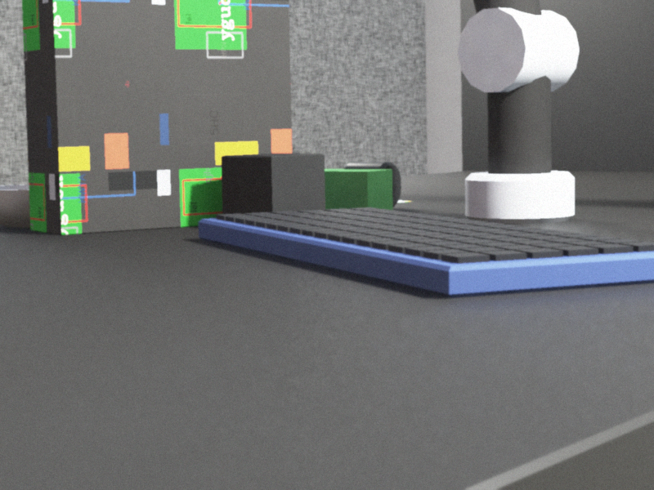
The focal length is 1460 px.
Please report the distance between the lens and the block at (272,183). Report lengths in cm.
102.5cm

Which is the more faraway one, the keyboard at (437,251) or the surface at (34,193)?
the surface at (34,193)

What's the camera's distance to the surface at (128,89)? Report lengths in cm.
104.8cm

Tell me how far into the scene the surface at (302,30) sits, measured from the camera. Report lengths in cm.
482.2cm

Estimate the camera's range to the surface at (24,57). Report lengths in cm.
106.2cm

At what distance from the camera does the surface at (221,109) appear? Report lengths in cm.
109.0cm

Range to the surface at (502,39)? Report lengths in cm.
104.4cm

